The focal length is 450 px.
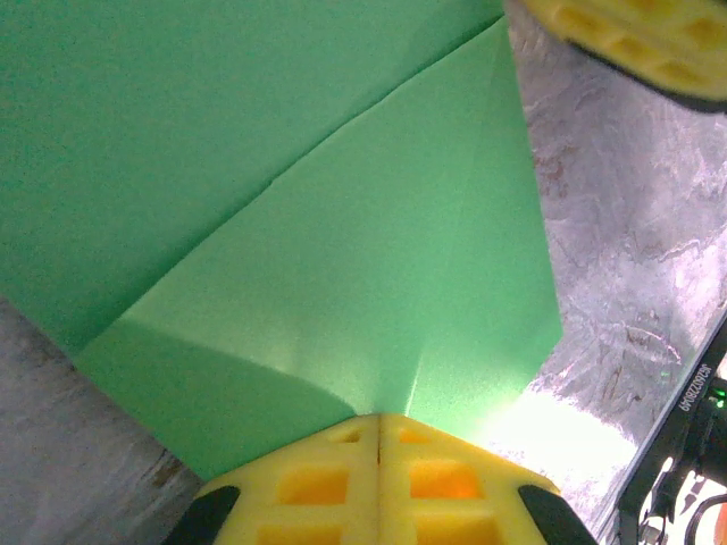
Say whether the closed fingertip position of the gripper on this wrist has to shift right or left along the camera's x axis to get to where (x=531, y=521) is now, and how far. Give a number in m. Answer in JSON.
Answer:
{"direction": "right", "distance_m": 0.019}

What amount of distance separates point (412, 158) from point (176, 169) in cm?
4.3

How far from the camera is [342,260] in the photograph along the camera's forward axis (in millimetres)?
79

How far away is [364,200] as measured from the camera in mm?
79

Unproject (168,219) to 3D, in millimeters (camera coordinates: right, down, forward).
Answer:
(-27, -7, 60)

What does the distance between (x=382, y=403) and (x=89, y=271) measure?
0.06 meters

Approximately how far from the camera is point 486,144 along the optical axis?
0.10 metres

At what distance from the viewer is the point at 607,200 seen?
0.14 metres

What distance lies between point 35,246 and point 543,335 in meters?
0.13

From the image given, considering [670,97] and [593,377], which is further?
[593,377]

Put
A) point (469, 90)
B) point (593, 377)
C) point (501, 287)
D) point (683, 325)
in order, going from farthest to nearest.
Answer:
point (683, 325) → point (593, 377) → point (501, 287) → point (469, 90)

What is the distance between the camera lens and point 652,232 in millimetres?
179

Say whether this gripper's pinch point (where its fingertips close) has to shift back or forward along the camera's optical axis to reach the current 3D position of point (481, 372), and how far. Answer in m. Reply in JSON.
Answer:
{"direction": "forward", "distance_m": 0.023}

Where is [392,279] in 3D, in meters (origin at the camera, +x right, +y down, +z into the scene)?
(0.005, 0.001, 0.088)

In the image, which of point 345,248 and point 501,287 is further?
point 501,287

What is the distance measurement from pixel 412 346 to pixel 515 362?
0.05 meters

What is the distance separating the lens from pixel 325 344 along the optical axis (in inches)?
3.19

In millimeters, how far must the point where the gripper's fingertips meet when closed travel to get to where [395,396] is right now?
10

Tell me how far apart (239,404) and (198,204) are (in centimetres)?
3.3

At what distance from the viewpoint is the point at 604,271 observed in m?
0.16

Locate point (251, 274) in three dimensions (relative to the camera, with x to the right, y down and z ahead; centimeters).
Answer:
(-1.8, 0.0, 6.9)

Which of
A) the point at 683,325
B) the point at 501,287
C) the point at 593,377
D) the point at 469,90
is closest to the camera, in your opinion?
the point at 469,90

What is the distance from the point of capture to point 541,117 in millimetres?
109

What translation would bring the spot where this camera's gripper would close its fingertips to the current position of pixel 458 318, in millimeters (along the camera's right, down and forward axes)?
(19, -25, 10)

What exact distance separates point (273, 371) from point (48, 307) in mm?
34

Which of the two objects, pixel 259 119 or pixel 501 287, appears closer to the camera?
pixel 259 119

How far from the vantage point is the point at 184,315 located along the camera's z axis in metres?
0.06
